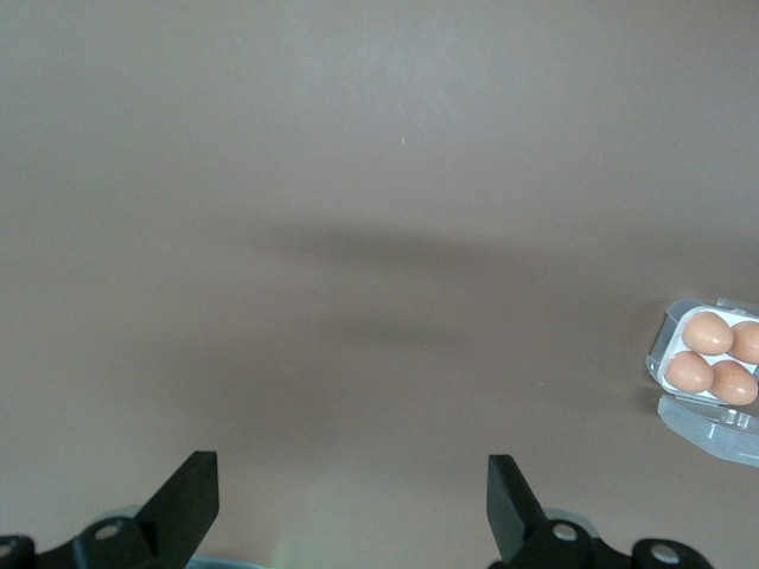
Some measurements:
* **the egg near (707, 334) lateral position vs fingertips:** Right 33.0 centimetres
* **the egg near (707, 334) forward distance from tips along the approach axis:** 28.6 centimetres
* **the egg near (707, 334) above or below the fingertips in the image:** Above
